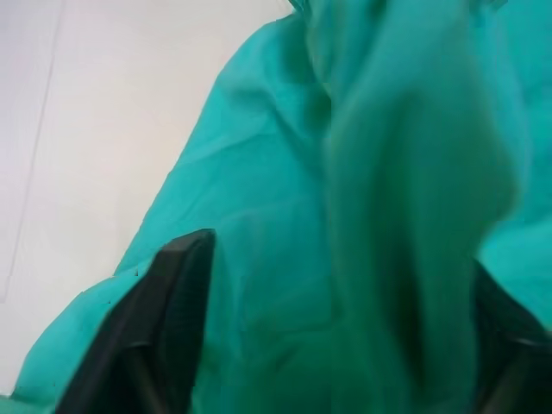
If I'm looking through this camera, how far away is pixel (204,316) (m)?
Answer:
0.088m
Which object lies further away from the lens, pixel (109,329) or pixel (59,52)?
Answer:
pixel (59,52)
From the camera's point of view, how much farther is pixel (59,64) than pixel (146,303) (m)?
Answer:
0.252m
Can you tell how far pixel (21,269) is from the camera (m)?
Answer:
0.227m
